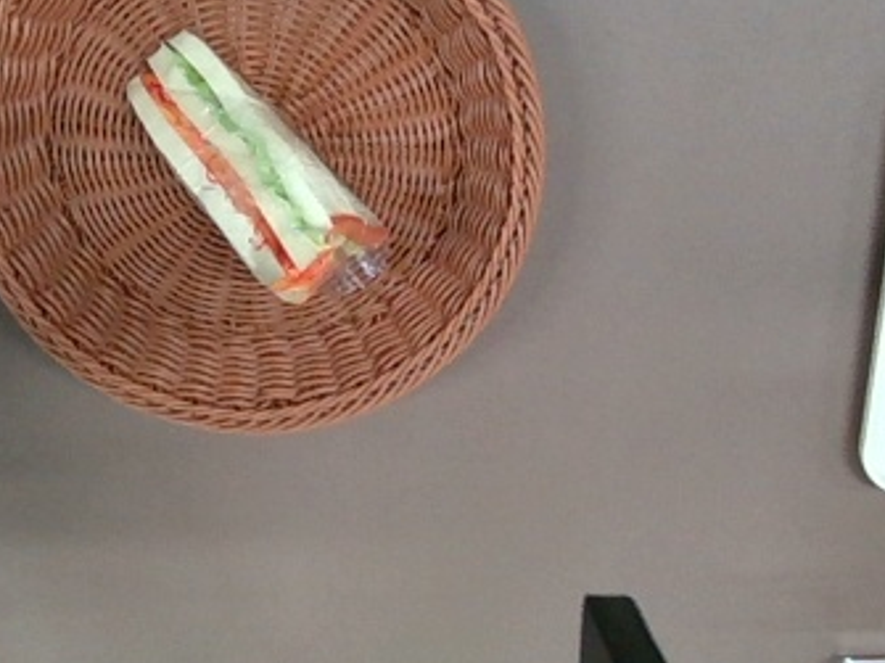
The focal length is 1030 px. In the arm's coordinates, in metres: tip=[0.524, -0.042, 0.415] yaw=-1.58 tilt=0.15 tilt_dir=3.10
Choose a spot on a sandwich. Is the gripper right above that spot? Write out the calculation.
Sandwich: at (307, 236)
Spot straight below the gripper: (335, 176)
Error right in the image: about -0.012 m
Error up in the image: about -0.017 m
Image right, in the arm's axes = (cos(yaw), sin(yaw)) = (cos(-1.58), sin(-1.58)) = (-0.009, -1.000)
Image up, in the arm's axes = (-sin(yaw), cos(yaw)) = (1.000, -0.009)
Move = error right * image right + error up * image up = -0.012 * (-0.009, -1.000) + (-0.017) * (1.000, -0.009) = (-0.017, 0.012) m
New position = tip + move = (0.524, -0.042) + (-0.017, 0.012) = (0.507, -0.030) m
Distance to move = sqrt((-0.017)^2 + 0.012^2) = 0.021 m
Lined up (within 0.02 m)? 0.021 >= 0.02, so no
